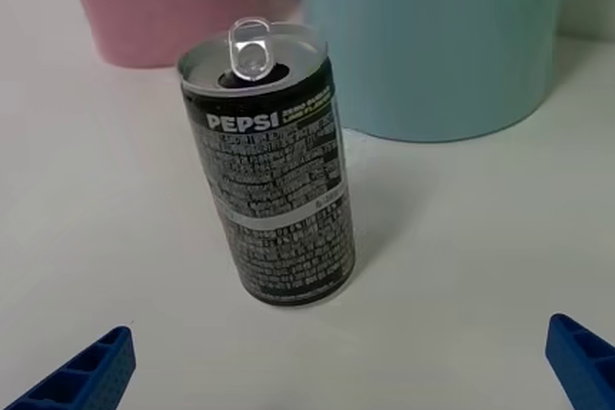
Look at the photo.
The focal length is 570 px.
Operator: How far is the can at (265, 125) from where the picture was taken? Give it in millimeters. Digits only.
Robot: 179
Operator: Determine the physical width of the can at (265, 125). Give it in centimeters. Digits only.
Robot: 5.0
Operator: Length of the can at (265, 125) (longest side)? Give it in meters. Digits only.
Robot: 0.114
